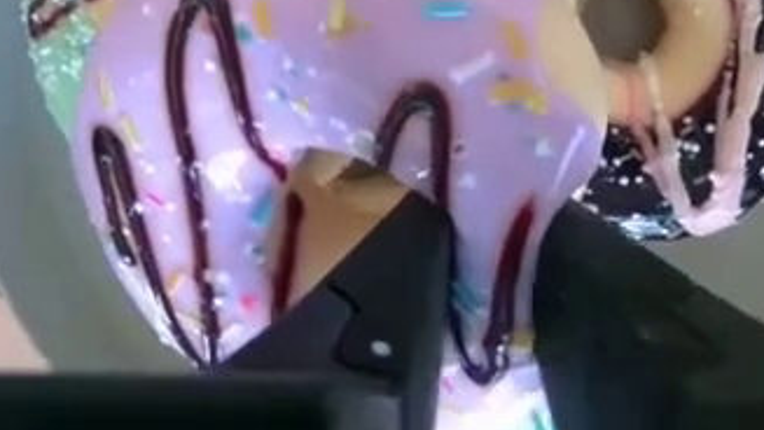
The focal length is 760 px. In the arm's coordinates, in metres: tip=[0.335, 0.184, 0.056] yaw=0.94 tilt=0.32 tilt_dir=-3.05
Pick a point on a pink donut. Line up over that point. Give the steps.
Pink donut: pixel (339, 129)
Where the gripper would land: (494, 235)
Error right in the image ≈ -0.018 m
Error up in the image ≈ 0.016 m
Image right, in the arm's axes = (cos(yaw), sin(yaw)) = (cos(0.94), sin(0.94)) = (0.590, 0.808)
Image up, in the arm's axes = (-sin(yaw), cos(yaw)) = (-0.808, 0.590)
Move = error right * image right + error up * image up = -0.018 * (0.590, 0.808) + 0.016 * (-0.808, 0.590) = (-0.024, -0.005) m
Goal = tip + move = (0.335, 0.184) + (-0.024, -0.005) = (0.311, 0.179) m
Length of the move = sqrt((-0.024)^2 + (-0.005)^2) = 0.025 m
Lined up before the move (within 0.02 m)? 0.025 >= 0.02, so no
